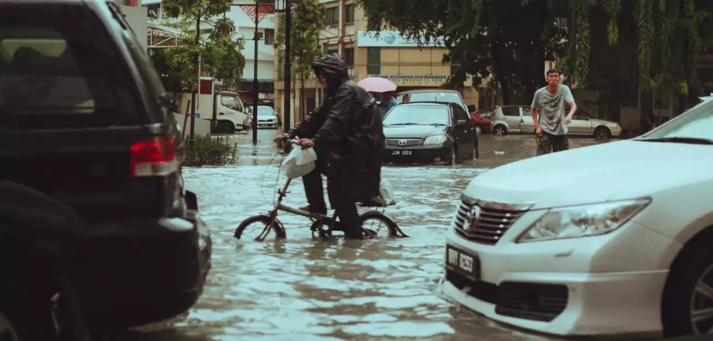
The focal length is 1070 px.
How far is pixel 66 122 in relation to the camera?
4.21 m

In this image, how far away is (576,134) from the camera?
4847 centimetres

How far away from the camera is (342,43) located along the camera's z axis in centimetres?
7444

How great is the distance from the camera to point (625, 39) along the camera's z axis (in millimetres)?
30359

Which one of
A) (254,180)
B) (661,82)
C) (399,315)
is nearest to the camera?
(399,315)

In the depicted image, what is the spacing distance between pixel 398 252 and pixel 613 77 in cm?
3295

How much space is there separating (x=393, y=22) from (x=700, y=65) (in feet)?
46.3

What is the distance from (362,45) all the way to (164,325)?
218 feet

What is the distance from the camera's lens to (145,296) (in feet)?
14.1

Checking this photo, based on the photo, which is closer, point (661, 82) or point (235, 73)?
point (661, 82)

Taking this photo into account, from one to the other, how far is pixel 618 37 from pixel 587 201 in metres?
25.8

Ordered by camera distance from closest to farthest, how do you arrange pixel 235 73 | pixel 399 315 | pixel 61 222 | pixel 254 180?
pixel 61 222
pixel 399 315
pixel 254 180
pixel 235 73

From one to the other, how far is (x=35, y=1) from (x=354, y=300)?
3.28 m

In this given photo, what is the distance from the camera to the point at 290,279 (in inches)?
301

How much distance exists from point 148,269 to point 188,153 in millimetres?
16452

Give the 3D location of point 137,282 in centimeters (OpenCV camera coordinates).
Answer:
(-87, 44, 425)

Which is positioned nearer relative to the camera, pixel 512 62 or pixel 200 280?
pixel 200 280

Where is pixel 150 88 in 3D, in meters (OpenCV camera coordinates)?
(-0.85, -0.34, 4.43)

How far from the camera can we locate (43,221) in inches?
162

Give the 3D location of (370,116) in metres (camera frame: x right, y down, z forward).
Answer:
(0.12, -0.47, 9.31)

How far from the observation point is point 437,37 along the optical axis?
46125 millimetres

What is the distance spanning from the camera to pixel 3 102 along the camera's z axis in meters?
4.14
